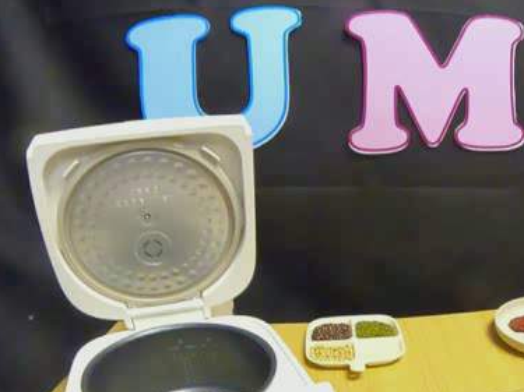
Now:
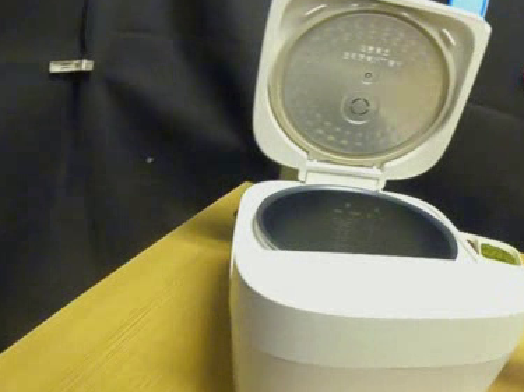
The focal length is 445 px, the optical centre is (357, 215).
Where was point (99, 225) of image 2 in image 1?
[11, 383]
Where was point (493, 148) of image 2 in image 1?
[345, 222]
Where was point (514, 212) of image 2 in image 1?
[389, 273]
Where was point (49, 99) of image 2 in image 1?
out of view
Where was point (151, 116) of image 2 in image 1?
[16, 272]
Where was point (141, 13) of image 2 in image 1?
out of view
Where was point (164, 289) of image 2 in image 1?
out of view
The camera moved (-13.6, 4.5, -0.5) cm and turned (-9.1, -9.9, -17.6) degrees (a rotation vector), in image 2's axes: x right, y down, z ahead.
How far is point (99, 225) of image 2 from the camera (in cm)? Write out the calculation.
Same point in image 1: (11, 383)
Lens distortion: too large to triangulate
Depth by eye ≈ 87.5 cm
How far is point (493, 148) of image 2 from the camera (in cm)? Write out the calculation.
Same point in image 1: (345, 222)
Lens distortion: too large to triangulate
Depth by eye ≈ 81.1 cm
